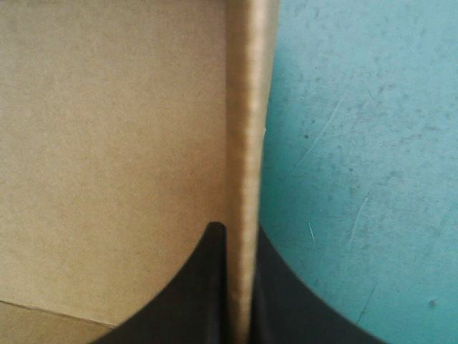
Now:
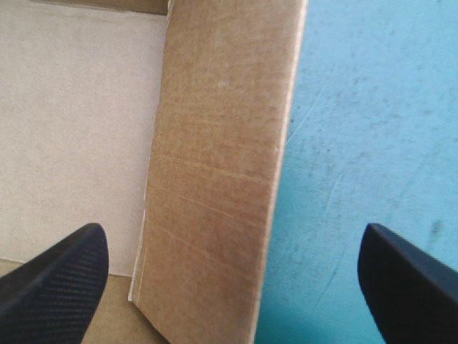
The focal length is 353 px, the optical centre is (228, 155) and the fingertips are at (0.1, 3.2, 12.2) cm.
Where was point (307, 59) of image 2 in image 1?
[322, 67]
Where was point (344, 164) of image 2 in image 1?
[371, 185]
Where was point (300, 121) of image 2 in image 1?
[315, 137]
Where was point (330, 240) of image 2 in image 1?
[356, 274]
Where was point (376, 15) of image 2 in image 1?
[402, 12]
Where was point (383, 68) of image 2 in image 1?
[413, 73]
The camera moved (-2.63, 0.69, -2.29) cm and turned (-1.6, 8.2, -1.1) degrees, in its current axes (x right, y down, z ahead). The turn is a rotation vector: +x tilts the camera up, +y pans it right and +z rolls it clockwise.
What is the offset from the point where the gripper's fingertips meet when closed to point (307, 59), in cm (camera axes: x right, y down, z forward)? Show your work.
Same point in image 1: (322, 67)
Lens distortion: small
Corrected for the turn = (322, 67) rotated by (1.6, -8.2, 1.1) degrees = (272, 60)
Parallax in x = 272 − 307 = -35 px
Pixels from centre = 272 − 228 = 44 px
Depth = (focal length × move right − pixels from centre × move ahead) ÷ parallax = (353 × (-2.63) − 44 × (-2.29)) ÷ (-35) = (-928.39 − (-100.76)) ÷ (-35) = -827.63 ÷ (-35) = 23.6 cm
Right of the camera = (x − centre x) × depth ÷ focal length = (307 − 228) × 23.6 ÷ 353 = 5.3 cm
Down from the camera = (y − centre y) × depth ÷ focal length = (59 − 155) × 23.6 ÷ 353 = -6.4 cm
From the fingertips = (right, down, depth) − fingertips = (5.3, -6.4, 23.6) − (0.1, 3.2, 12.2) = (5.2, -9.6, 11.4) cm
Would closing now pinch that exact spot? no
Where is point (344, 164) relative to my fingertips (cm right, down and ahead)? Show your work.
Same point in image 1: (371, 185)
Lens distortion: small
Corrected for the turn = (371, 185) rotated by (1.6, -8.2, 1.1) degrees = (314, 176)
Parallax in x = 314 − 344 = -30 px
Pixels from centre = 314 − 228 = 86 px
Depth = (focal length × move right − pixels from centre × move ahead) ÷ parallax = (353 × (-2.63) − 86 × (-2.29)) ÷ (-30) = (-928.39 − (-196.94)) ÷ (-30) = -731.45 ÷ (-30) = 24.4 cm
Right of the camera = (x − centre x) × depth ÷ focal length = (344 − 228) × 24.4 ÷ 353 = 8.0 cm
Down from the camera = (y − centre y) × depth ÷ focal length = (164 − 155) × 24.4 ÷ 353 = 0.6 cm
From the fingertips = (right, down, depth) − fingertips = (8.0, 0.6, 24.4) − (0.1, 3.2, 12.2) = (7.9, -2.6, 12.2) cm
Would closing now pinch that exact spot? no
